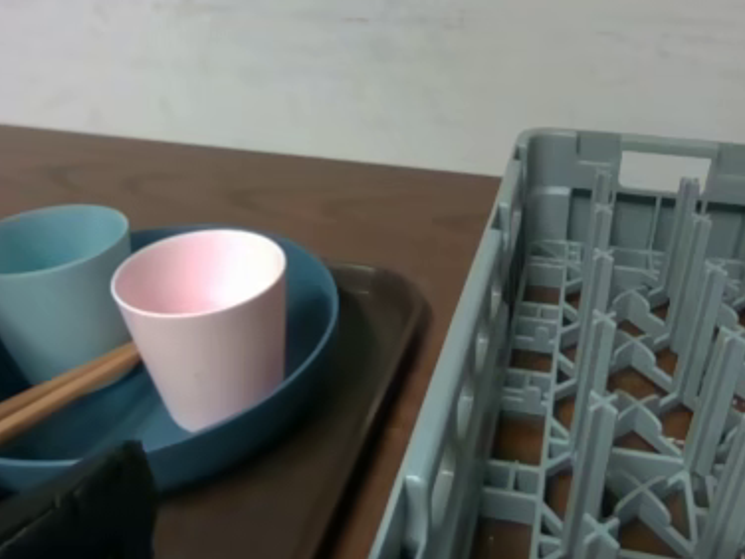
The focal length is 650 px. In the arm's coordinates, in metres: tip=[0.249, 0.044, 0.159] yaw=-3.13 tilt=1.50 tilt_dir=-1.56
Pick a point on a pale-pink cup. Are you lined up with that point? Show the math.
Pale-pink cup: at (203, 320)
Going straight down, the gripper lands: below the picture
Error right in the picture ≈ -0.106 m
Error up in the picture ≈ 0.154 m
Picture right, in the arm's axes = (cos(yaw), sin(yaw)) = (cos(-3.13), sin(-3.13)) = (-1.000, -0.012)
Picture up, in the arm's axes = (-sin(yaw), cos(yaw)) = (0.012, -1.000)
Move = error right × picture right + error up × picture up = -0.106 × (-1.000, -0.012) + 0.154 × (0.012, -1.000) = (0.108, -0.153) m
Target = tip + move = (0.249, 0.044) + (0.108, -0.153) = (0.357, -0.109) m
Distance to move = √(0.108² + (-0.153)²) = 0.187 m
Lined up (within 0.02 m)? 0.187 ≥ 0.02, so no
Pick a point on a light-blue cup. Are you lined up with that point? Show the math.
Light-blue cup: at (44, 282)
Going straight down, the gripper lands: below the picture
Error right in the picture ≈ -0.188 m
Error up in the picture ≈ 0.180 m
Picture right, in the arm's axes = (cos(yaw), sin(yaw)) = (cos(-3.13), sin(-3.13)) = (-1.000, -0.012)
Picture up, in the arm's axes = (-sin(yaw), cos(yaw)) = (0.012, -1.000)
Move = error right × picture right + error up × picture up = -0.188 × (-1.000, -0.012) + 0.180 × (0.012, -1.000) = (0.190, -0.178) m
Target = tip + move = (0.249, 0.044) + (0.190, -0.178) = (0.439, -0.134) m
Distance to move = √(0.190² + (-0.178)²) = 0.260 m
Lined up (within 0.02 m)? 0.260 ≥ 0.02, so no
